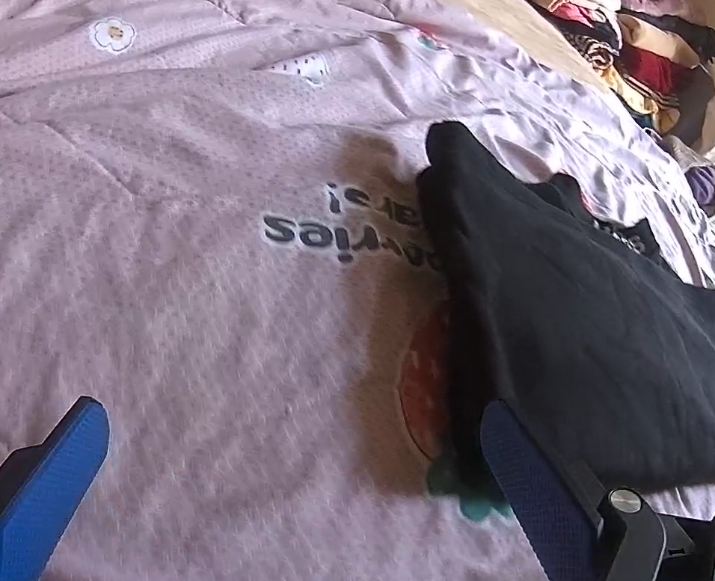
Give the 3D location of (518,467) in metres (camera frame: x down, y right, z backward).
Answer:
(0.040, 0.038, -0.097)

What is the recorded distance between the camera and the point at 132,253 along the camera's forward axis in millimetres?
179

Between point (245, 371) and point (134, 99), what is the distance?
6.59 inches

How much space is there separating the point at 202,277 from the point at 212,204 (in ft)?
0.142

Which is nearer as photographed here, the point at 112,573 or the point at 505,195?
the point at 112,573

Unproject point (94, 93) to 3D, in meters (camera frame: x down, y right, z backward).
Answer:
(-0.112, -0.145, -0.212)

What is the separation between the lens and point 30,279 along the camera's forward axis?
0.152m

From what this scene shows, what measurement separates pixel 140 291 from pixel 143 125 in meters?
0.101

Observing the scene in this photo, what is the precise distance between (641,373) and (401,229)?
0.177 metres

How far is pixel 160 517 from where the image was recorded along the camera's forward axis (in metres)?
0.129

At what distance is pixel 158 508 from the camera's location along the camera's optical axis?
130 mm

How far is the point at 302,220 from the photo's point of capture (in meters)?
0.232

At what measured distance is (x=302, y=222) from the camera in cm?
23.1

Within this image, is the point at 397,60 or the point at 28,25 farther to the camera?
the point at 397,60

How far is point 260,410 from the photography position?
0.550 feet

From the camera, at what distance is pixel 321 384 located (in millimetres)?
185

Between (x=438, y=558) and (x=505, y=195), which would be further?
(x=505, y=195)

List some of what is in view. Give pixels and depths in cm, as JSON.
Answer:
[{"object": "bed", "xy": [143, 249], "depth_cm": 18.3}]
